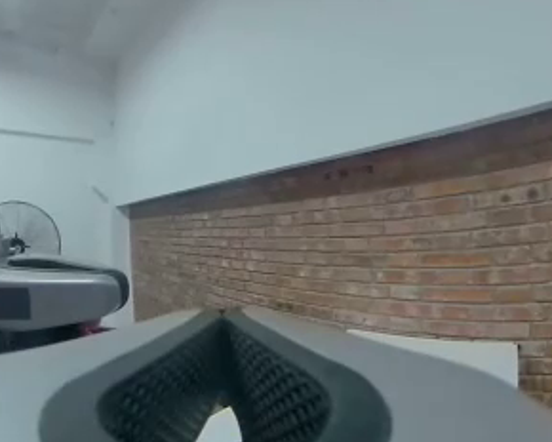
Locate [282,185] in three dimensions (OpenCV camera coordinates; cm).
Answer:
(3.5, -17.0, 140.5)

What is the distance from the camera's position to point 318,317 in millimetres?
1300

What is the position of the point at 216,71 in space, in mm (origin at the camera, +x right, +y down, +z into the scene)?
(-325, -855, 1469)

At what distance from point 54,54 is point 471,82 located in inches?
135.86

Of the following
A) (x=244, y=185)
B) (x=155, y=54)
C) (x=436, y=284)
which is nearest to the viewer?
(x=436, y=284)

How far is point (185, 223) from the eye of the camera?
2.004m

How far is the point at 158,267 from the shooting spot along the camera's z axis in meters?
2.317

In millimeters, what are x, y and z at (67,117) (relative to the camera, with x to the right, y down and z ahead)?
(-2100, -1010, 2284)

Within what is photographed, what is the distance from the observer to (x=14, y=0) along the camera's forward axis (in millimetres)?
1373

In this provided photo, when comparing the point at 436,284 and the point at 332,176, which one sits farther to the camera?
the point at 332,176

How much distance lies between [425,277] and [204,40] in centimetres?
171.8

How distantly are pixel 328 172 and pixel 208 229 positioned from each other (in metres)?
0.924

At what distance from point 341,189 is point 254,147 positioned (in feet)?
1.455

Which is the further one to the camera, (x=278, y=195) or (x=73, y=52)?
(x=73, y=52)

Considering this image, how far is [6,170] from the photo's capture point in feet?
6.185

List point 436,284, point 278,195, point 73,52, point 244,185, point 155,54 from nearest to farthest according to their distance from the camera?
1. point 436,284
2. point 278,195
3. point 244,185
4. point 155,54
5. point 73,52

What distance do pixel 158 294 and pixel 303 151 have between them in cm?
187.9

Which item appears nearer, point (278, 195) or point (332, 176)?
point (332, 176)

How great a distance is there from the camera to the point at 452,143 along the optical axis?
90.5 centimetres

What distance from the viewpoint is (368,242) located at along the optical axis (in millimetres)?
1138

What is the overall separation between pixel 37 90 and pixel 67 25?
73.8 centimetres

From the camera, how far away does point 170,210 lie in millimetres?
2154

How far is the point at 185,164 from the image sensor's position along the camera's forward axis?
5.603 ft
